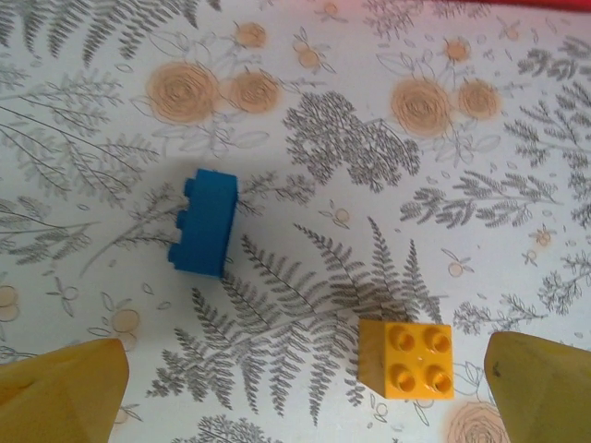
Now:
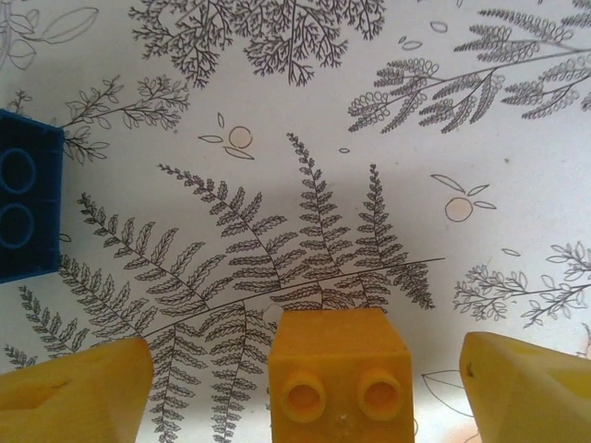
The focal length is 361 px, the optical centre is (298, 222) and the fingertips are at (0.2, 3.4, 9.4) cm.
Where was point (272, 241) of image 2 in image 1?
[356, 276]
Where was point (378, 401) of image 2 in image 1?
[440, 348]
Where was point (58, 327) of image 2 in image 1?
[214, 317]
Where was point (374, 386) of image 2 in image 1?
[441, 338]
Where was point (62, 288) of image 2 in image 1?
[221, 291]
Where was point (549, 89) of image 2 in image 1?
[497, 213]
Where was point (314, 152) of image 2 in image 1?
[381, 229]
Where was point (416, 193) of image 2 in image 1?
[433, 258]
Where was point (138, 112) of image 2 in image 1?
[285, 192]
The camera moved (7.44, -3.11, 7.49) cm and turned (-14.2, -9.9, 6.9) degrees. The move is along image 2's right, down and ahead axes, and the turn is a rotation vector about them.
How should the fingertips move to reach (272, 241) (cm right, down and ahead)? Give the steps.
In image 1: (356, 276)
Lens distortion: small
Without the rotation = (356, 276) rotated by (14.2, 9.9, -6.9) degrees = (423, 175)
Disparity in x = 423 - 272 = 151 px
Pixels from centre = 423 - 298 = 125 px
Depth = (focal length * move right - pixels from centre * move ahead) / disparity = (361 * 7.44 - 125 * 7.49) / 151 = (2685.84 - 936.25) / 151 = 1749.59 / 151 = 11.6 cm
Right of the camera = (x - centre x) * depth / focal length = (272 - 298) * 11.6 / 361 = -0.8 cm
Down from the camera = (y - centre y) * depth / focal length = (241 - 222) * 11.6 / 361 = 0.6 cm
Offset = (right, down, depth) - fingertips = (-0.8, 0.6, 11.6) - (0.2, 3.4, 9.4) = (-1.0, -2.8, 2.2) cm
Would the fingertips close on that exact spot? no
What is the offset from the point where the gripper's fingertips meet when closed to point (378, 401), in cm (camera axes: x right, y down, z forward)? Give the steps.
In image 1: (440, 348)
Lens distortion: small
Without the rotation = (440, 348) rotated by (14.2, 9.9, -6.9) degrees = (518, 238)
Disparity in y = 238 - 401 = -163 px
Pixels from centre = 238 - 222 = 16 px
Depth = (focal length * move down - pixels from centre * move ahead) / disparity = (361 * (-3.11) - 16 * 7.49) / (-163) = (-1122.71 - 119.84) / (-163) = -1242.55 / (-163) = 7.6 cm
Right of the camera = (x - centre x) * depth / focal length = (378 - 298) * 7.6 / 361 = 1.7 cm
Down from the camera = (y - centre y) * depth / focal length = (401 - 222) * 7.6 / 361 = 3.8 cm
Offset = (right, down, depth) - fingertips = (1.7, 3.8, 7.6) - (0.2, 3.4, 9.4) = (1.5, 0.4, -1.8) cm
Would the fingertips close on that exact spot? yes
